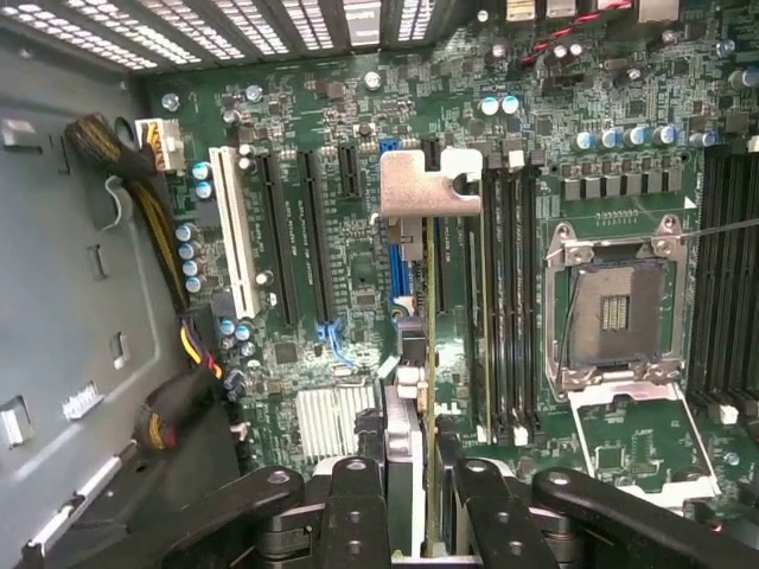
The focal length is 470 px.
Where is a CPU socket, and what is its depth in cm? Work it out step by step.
Position in the image: (614, 309)
Edge pixels: (544, 310), (683, 302)
Apparent span = sqrt((683 - 544)^2 + (310 - 302)^2) = 139 px
True span ≈ 7.6 cm
Distance from the camera = focal length * true span / apparent span = 470 * 7.6 / 139 = 25.7 cm
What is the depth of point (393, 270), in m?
0.24
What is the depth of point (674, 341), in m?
0.26
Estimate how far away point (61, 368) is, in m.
0.16
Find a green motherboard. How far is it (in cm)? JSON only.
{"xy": [357, 273], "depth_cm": 24.9}
